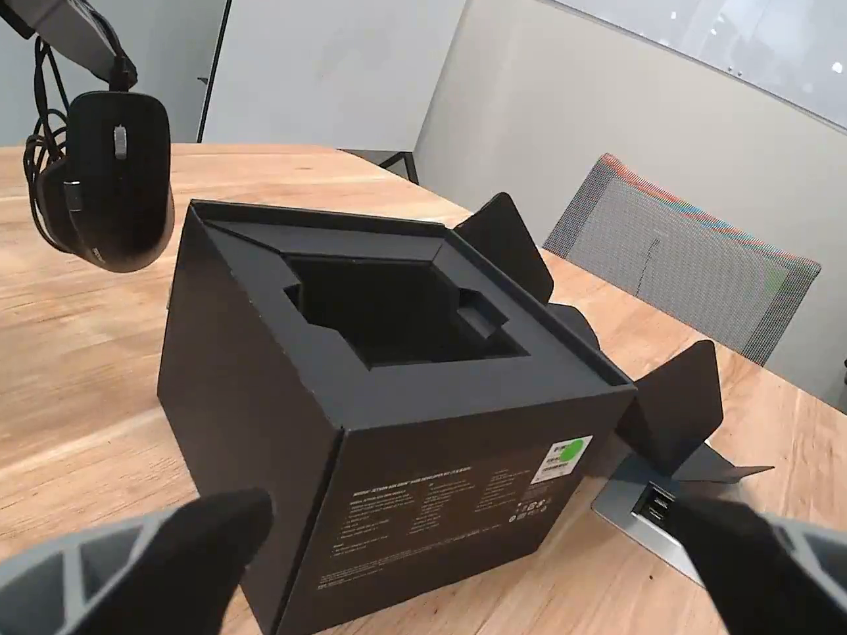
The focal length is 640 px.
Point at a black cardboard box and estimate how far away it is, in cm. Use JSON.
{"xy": [354, 364], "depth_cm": 31.8}
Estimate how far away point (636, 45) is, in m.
2.606
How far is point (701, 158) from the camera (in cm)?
258.4
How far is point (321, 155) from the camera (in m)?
1.127
